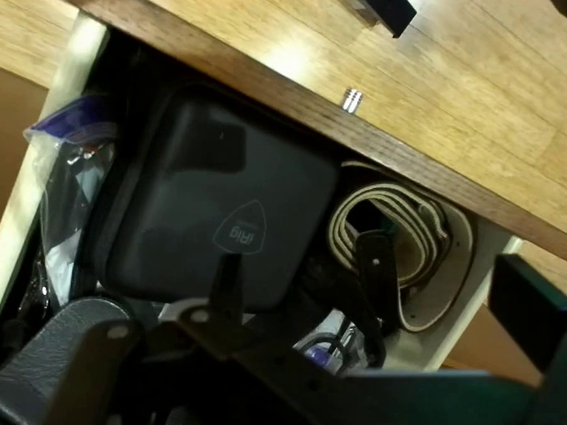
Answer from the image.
Relative to the camera, the open drawer near x=10, y=236 sits at a depth of 0.221 m.
Measured from the camera, the black pouch near x=227, y=192 is 0.240 m away.
The Euclidean distance from the spot at pixel x=243, y=80 to the black leather case near x=58, y=355 measures 0.184 m.
